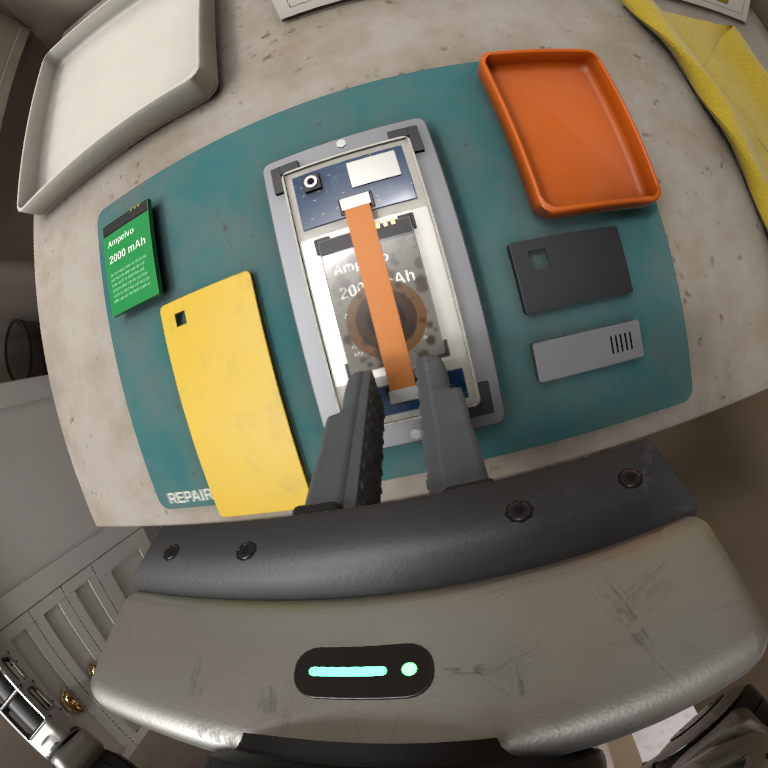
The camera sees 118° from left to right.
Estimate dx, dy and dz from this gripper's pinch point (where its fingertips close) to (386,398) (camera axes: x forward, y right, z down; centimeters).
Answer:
(1.9, -0.5, 0.7)

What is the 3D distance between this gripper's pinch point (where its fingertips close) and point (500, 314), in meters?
0.07

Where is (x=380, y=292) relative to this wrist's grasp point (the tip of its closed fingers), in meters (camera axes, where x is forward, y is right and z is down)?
(0.008, -0.008, -0.040)

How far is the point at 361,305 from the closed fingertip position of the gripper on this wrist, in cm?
4.0

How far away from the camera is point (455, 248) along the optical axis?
160 mm

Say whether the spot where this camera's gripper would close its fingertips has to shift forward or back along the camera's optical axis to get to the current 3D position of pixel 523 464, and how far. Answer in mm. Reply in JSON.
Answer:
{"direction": "forward", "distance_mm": 35}

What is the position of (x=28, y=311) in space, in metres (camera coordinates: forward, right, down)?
(0.937, -1.358, -0.277)

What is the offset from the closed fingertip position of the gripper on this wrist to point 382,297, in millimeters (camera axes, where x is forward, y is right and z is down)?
(8, -7, -38)

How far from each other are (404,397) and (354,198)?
0.310ft

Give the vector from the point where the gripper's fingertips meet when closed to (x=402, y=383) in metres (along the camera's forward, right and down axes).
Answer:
(0.013, 0.002, 0.000)

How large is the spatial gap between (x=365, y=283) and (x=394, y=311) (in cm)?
1.8

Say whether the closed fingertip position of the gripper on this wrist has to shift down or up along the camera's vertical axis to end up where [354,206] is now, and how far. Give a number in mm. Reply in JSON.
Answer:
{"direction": "up", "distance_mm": 81}

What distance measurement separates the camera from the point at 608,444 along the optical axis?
0.18 meters

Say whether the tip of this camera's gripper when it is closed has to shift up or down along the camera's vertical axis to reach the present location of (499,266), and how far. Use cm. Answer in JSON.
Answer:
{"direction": "up", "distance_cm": 5.8}

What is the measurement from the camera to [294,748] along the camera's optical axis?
0.03 meters

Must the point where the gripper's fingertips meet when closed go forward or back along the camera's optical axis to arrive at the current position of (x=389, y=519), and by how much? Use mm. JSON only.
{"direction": "back", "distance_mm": 90}

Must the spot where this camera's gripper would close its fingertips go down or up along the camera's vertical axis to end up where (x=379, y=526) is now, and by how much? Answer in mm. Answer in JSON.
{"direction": "down", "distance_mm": 25}

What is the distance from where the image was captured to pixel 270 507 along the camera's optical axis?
200 millimetres

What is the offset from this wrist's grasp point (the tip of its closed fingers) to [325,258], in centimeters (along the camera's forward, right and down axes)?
(0.9, -3.3, -5.7)
